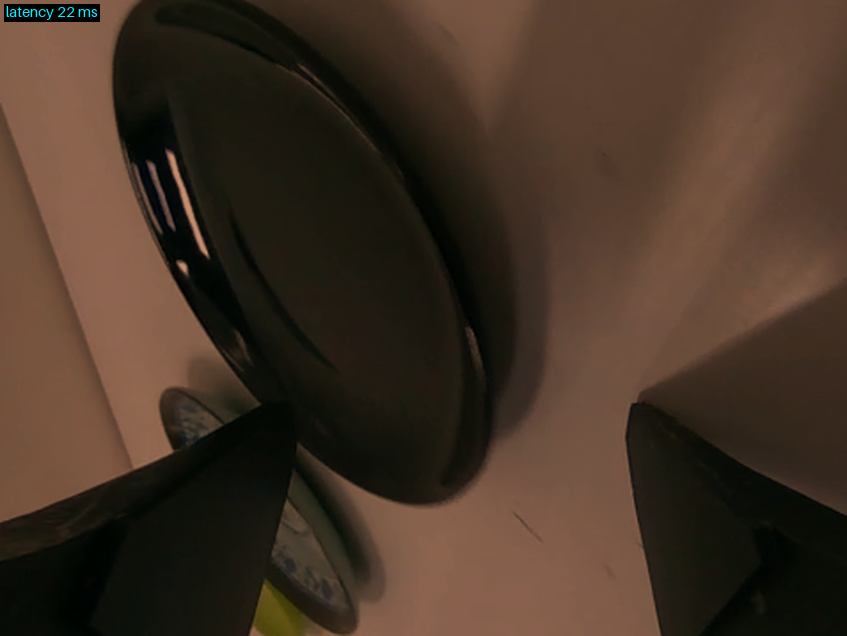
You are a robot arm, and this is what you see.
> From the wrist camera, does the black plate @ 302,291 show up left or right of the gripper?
Pretty sure it's left.
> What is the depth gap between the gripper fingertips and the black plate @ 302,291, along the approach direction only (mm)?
60 millimetres in the pointing direction.
